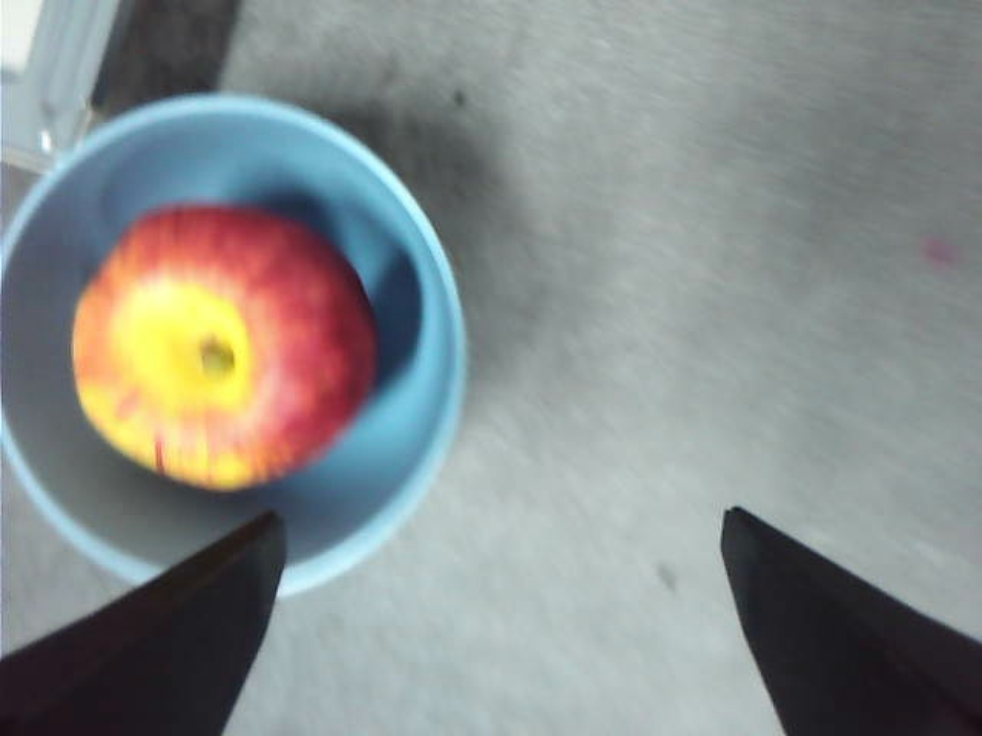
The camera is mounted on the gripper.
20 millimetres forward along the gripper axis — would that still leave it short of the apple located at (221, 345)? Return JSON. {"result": true}
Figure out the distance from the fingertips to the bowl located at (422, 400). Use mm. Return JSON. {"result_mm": 75}
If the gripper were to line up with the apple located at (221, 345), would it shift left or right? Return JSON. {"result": "left"}
